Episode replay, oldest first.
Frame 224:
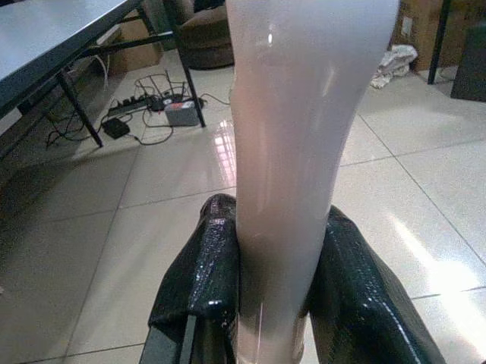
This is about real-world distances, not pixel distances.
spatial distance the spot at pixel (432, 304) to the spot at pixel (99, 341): 78.1 cm
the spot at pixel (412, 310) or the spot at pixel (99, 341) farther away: the spot at pixel (99, 341)
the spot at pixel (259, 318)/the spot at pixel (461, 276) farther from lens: the spot at pixel (461, 276)
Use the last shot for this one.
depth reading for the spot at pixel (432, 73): 136.0 cm
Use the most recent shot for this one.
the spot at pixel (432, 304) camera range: 68.4 cm
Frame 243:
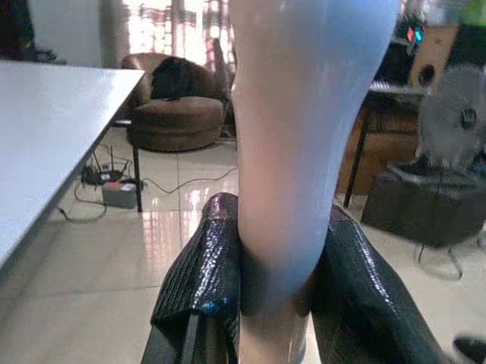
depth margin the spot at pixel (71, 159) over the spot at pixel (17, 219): 13.6 cm
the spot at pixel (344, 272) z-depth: 6.1 cm
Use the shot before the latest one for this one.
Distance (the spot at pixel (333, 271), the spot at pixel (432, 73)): 160.9 cm
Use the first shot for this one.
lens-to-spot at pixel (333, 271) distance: 6.1 cm
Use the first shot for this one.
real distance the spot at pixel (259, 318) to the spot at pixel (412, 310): 3.5 cm
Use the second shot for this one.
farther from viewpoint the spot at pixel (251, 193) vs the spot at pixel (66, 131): the spot at pixel (66, 131)
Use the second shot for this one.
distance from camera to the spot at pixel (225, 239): 6.5 cm
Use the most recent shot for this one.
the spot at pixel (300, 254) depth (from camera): 6.4 cm
